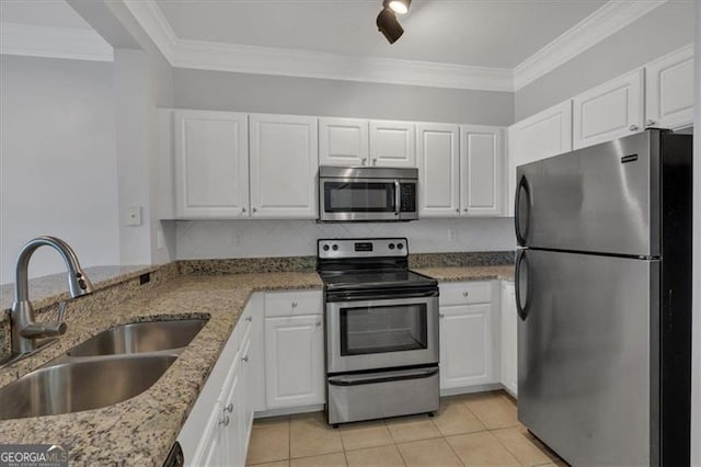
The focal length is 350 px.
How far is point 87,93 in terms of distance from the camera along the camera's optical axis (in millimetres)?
2504

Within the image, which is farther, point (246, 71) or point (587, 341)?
point (246, 71)

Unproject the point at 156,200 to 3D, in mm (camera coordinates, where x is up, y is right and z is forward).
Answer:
(213, -1238, 2209)

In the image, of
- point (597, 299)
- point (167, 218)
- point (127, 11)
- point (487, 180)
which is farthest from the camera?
point (487, 180)

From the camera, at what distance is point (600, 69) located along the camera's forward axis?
232cm

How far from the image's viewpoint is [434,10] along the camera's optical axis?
2.12 m

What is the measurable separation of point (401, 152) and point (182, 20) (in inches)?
66.6

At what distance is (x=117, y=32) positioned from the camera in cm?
188

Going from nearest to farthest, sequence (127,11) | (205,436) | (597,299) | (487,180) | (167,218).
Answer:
(205,436) → (597,299) → (127,11) → (167,218) → (487,180)

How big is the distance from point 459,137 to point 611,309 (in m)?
1.62

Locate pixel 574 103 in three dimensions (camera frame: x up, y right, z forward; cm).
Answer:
(80, 137, 212)

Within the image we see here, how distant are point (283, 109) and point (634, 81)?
2213mm

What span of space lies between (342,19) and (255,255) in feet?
5.81

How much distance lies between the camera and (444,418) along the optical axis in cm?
228

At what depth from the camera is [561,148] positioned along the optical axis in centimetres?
224

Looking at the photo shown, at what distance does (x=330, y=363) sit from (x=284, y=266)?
891 mm

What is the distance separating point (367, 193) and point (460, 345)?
1.25m

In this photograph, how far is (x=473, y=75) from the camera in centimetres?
297

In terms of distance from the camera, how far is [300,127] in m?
2.46

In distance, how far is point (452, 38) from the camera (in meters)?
2.45

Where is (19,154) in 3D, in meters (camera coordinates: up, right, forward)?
(0.56, -2.32, 2.43)

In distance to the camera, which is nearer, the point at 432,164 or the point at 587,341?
the point at 587,341

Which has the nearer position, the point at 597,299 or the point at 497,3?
the point at 597,299
